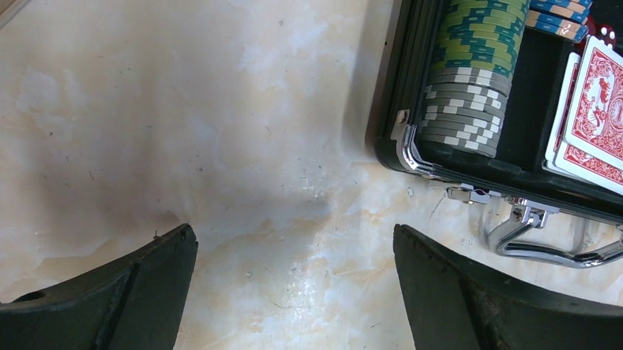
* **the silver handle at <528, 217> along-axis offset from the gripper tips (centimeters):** 2.8
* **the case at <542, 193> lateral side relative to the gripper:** right
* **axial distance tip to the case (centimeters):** 4.2
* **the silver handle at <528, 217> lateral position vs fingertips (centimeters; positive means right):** +13.0
